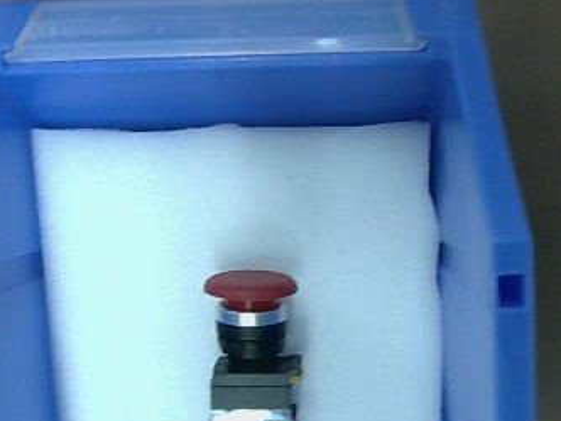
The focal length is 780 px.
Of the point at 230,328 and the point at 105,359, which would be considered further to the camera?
the point at 105,359

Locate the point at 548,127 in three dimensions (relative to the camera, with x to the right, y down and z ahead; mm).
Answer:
(124, -39, 359)

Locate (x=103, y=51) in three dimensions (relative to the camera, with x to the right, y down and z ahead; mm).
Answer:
(-66, -60, 308)

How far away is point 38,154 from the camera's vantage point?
13.60 inches

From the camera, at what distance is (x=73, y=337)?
13.76 inches

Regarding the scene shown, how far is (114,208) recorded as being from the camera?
1.131 feet

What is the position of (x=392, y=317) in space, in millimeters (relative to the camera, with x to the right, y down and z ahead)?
(49, 46, 338)

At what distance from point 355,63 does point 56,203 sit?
14.3cm

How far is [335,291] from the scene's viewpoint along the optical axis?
340 millimetres

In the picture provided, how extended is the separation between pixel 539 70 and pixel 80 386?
25.2 centimetres

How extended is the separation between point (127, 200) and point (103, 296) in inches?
1.72

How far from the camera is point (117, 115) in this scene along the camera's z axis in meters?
0.339

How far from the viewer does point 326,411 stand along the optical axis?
342mm

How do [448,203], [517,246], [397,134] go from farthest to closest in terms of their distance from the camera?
1. [397,134]
2. [448,203]
3. [517,246]

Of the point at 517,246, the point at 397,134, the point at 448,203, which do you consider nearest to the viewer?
the point at 517,246

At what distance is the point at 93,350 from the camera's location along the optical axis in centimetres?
34.9

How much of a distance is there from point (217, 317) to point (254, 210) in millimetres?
50

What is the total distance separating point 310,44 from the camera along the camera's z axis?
0.302 meters

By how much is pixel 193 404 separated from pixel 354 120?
0.143 m

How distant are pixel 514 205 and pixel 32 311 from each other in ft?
0.684

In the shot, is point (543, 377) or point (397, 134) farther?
point (543, 377)

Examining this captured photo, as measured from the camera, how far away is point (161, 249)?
1.131 ft

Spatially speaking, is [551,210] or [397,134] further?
[551,210]
